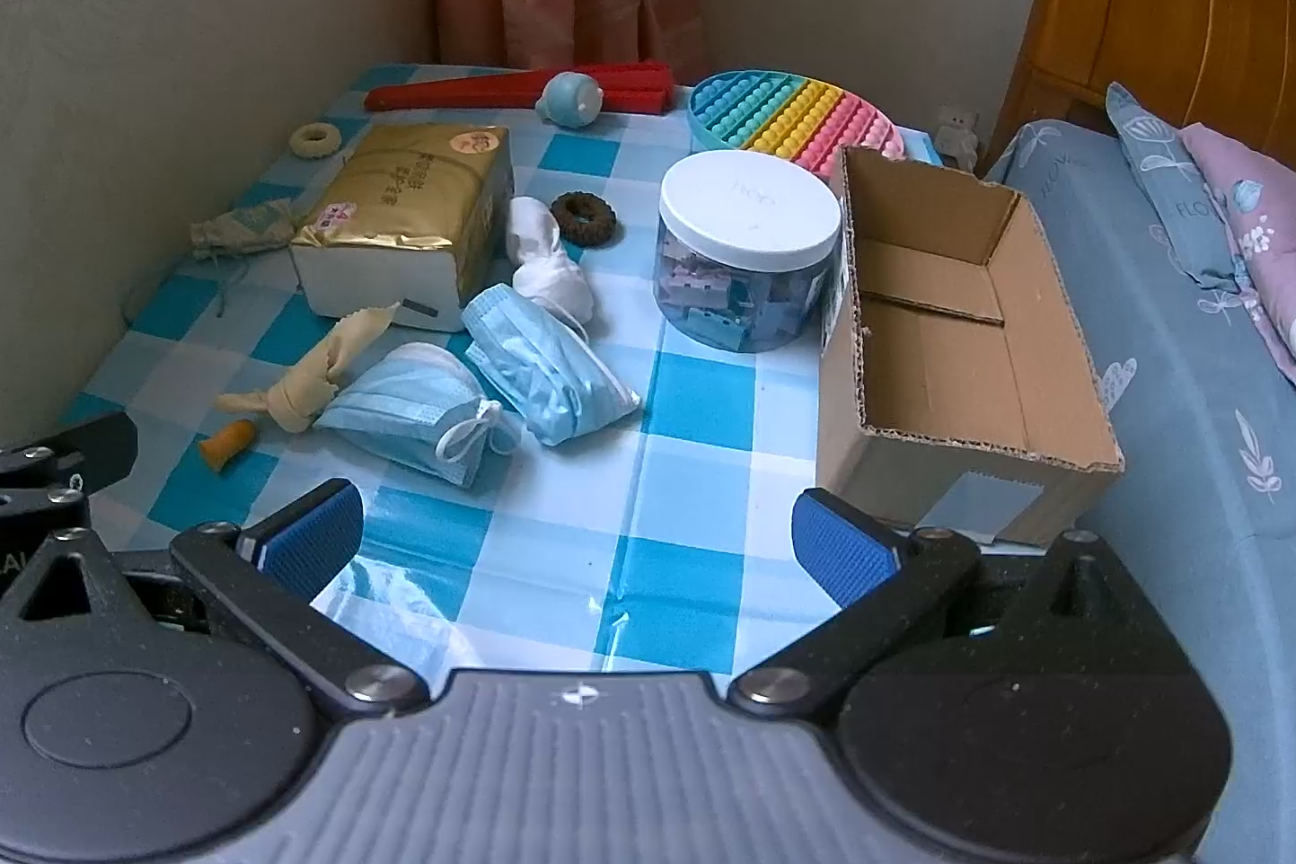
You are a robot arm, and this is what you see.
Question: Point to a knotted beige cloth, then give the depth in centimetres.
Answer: <316, 380>, 29.8 centimeters

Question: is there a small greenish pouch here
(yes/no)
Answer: Yes

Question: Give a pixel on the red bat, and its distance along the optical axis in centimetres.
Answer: <514, 88>, 54.8 centimeters

